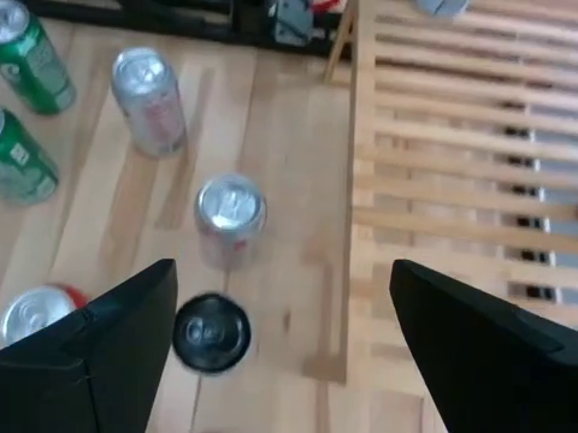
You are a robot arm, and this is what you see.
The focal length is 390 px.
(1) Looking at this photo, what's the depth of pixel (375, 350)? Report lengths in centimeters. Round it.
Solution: 26cm
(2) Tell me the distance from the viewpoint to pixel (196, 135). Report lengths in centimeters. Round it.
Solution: 49cm
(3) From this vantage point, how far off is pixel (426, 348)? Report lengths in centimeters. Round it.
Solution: 9cm
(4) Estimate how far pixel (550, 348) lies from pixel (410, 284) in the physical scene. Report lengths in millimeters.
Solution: 36mm
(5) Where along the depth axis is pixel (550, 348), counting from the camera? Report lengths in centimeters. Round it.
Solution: 6cm
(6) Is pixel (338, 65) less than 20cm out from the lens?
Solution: no
